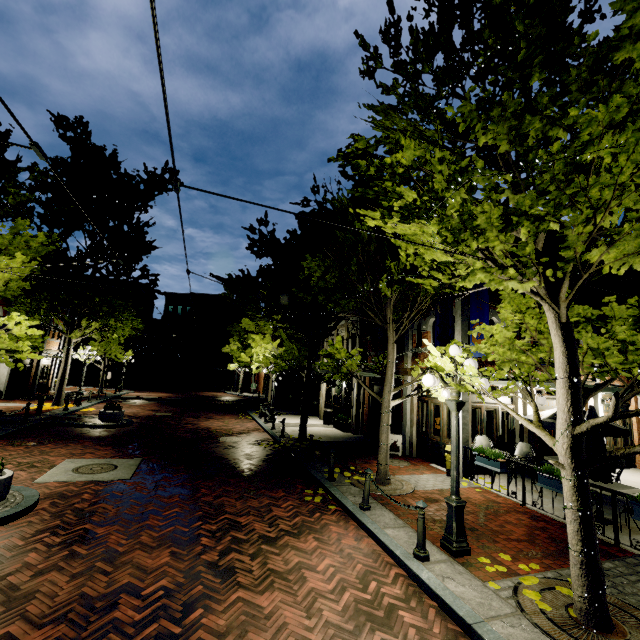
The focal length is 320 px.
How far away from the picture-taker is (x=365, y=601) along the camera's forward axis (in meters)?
4.46

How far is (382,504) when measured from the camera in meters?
7.70

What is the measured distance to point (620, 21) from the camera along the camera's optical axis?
76.1 metres

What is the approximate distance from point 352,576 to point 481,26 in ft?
29.5

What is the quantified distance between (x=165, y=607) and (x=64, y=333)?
20.2m

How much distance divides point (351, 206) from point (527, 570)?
347 inches

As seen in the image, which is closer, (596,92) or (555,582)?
(596,92)

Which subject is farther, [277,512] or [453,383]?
[277,512]

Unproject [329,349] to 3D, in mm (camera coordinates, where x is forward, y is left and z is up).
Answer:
(9289, -276, -856)

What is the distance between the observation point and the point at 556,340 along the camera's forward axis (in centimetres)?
446

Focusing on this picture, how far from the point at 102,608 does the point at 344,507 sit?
481 centimetres

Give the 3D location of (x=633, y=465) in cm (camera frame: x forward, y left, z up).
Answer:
(1376, -1348, -626)

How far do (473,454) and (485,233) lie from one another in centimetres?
844

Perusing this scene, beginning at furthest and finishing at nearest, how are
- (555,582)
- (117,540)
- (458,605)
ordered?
1. (117,540)
2. (555,582)
3. (458,605)

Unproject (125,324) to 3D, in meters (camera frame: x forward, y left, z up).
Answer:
(20.33, 12.36, -0.29)

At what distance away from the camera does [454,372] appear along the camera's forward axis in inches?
225

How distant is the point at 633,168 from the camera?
329 cm

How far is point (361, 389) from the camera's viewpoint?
1728 centimetres

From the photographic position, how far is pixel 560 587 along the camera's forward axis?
4.85 metres

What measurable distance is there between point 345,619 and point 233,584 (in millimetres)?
1650

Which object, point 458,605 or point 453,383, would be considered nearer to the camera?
point 458,605

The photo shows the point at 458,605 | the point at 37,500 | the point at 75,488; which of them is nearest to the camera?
the point at 458,605

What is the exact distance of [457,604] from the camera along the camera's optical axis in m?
4.30
